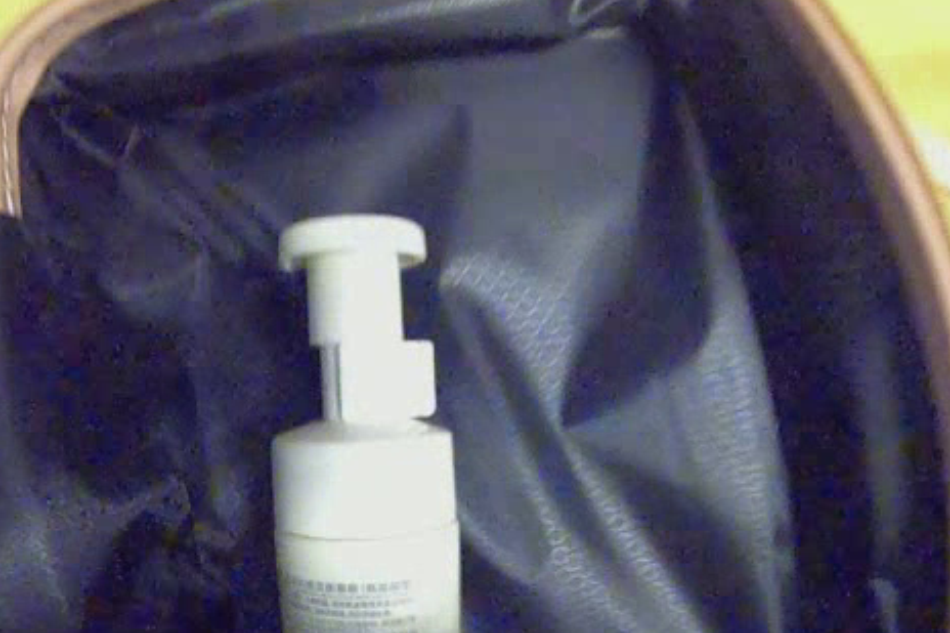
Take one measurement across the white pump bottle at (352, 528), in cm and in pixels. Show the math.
True size: about 3.5 cm
Endpoints: (277, 533), (459, 522)
Size in pixels = sqrt((459 - 277)^2 + (533 - 522)^2) = 182 px
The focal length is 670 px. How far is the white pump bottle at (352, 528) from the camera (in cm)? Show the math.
Depth = focal length * true size / size in pixels = 670 * 3.5 / 182 = 12.9 cm
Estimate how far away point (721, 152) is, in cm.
17.2
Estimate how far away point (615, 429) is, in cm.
18.6
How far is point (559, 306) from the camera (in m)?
0.183
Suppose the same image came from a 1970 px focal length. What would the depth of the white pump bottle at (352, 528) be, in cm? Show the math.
Depth = focal length * true size / size in pixels = 1970 * 3.5 / 182 = 37.9 cm
